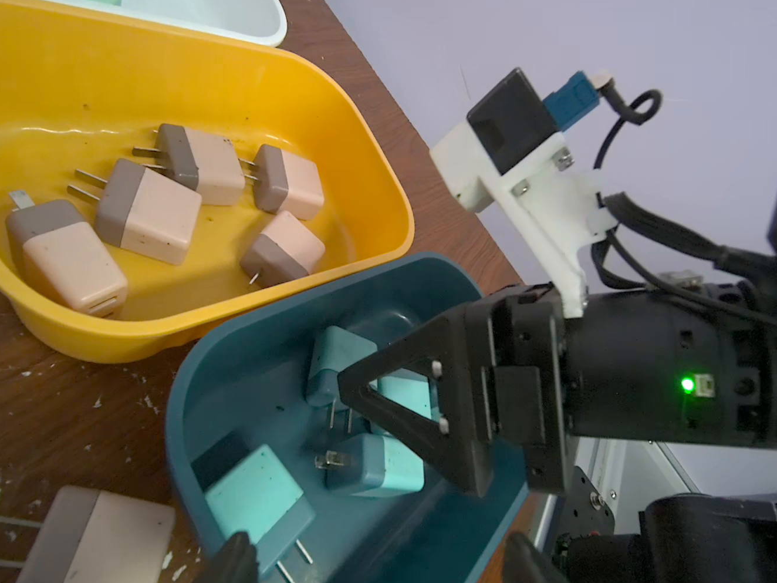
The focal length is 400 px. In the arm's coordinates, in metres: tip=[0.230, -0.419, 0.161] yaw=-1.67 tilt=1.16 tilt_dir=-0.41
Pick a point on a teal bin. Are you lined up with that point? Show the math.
Teal bin: at (402, 552)
Where the gripper would land, going straight down: (206, 569)
Error right in the image ≈ 0.109 m
Error up in the image ≈ 0.011 m
Image right, in the arm's axes = (cos(yaw), sin(yaw)) = (cos(-1.67), sin(-1.67)) = (-0.099, -0.995)
Image up, in the arm's axes = (-sin(yaw), cos(yaw)) = (0.995, -0.099)
Move = error right × image right + error up × image up = 0.109 × (-0.099, -0.995) + 0.011 × (0.995, -0.099) = (0.000, -0.110) m
New position = tip + move = (0.230, -0.419) + (0.000, -0.110) = (0.230, -0.529) m
Distance to move = √(0.000² + (-0.110)²) = 0.110 m
Lined up (within 0.02 m)? 0.110 ≥ 0.02, so no
